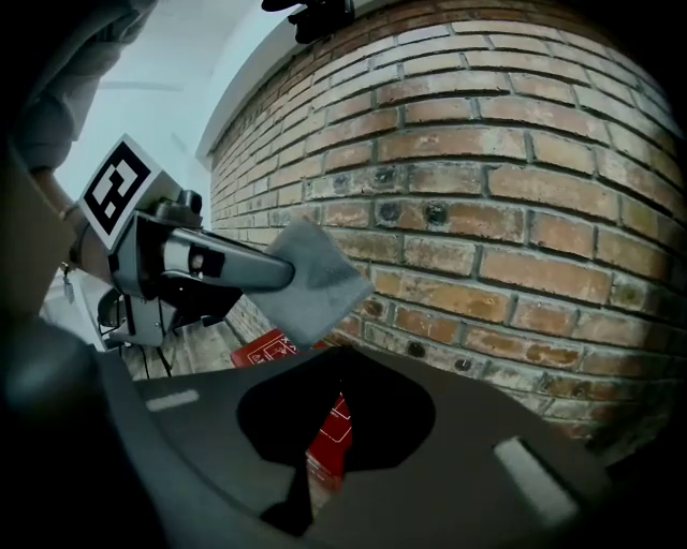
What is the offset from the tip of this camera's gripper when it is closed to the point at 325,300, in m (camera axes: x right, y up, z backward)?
(-0.010, 0.023, -0.043)

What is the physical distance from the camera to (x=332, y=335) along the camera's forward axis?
401 mm

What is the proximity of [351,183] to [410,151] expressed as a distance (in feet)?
0.402

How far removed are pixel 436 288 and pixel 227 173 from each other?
110.4 cm

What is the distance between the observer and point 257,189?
1.691 feet

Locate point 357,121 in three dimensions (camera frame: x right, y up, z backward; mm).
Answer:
(29, 293, -256)

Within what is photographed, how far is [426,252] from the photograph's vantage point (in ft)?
0.778

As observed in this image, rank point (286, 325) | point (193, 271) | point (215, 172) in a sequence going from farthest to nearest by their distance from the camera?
1. point (215, 172)
2. point (286, 325)
3. point (193, 271)

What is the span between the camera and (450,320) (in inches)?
9.02

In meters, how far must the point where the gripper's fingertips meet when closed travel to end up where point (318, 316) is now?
0.043

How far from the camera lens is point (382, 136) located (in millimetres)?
238

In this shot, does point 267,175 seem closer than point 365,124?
No

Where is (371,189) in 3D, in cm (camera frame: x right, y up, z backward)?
(5.1, 14.3, -27.2)

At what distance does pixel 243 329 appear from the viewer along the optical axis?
3.074ft

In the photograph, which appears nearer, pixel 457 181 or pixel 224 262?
pixel 224 262

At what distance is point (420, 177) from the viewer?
22.0cm

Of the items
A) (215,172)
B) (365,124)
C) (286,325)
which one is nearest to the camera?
(286,325)

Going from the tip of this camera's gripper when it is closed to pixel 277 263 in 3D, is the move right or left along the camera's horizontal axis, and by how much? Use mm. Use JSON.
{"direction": "left", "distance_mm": 51}

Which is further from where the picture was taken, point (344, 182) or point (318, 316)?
point (344, 182)

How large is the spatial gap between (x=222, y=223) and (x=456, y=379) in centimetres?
115.5

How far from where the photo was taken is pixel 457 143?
0.570 feet

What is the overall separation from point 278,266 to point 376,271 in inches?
7.82

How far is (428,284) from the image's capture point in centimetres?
24.3

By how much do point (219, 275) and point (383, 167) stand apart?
0.936 feet

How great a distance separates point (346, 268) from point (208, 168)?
5.182 ft

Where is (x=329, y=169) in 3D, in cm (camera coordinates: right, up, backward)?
(-3.2, 21.5, -31.9)

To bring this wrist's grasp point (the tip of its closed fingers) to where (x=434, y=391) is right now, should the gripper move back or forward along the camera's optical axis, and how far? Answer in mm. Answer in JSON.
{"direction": "back", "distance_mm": 60}
